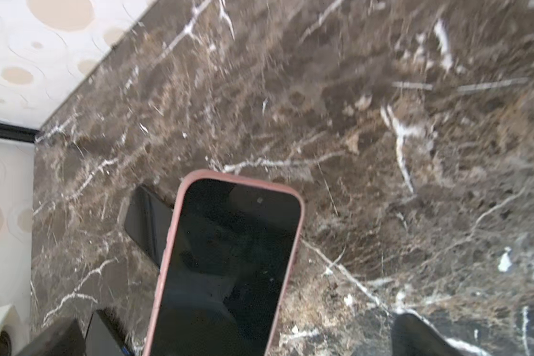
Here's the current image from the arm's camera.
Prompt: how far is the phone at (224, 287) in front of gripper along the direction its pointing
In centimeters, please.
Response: 6.7 cm

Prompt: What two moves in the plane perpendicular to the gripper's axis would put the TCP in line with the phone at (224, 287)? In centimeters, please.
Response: left 0.5 cm and down 5.9 cm

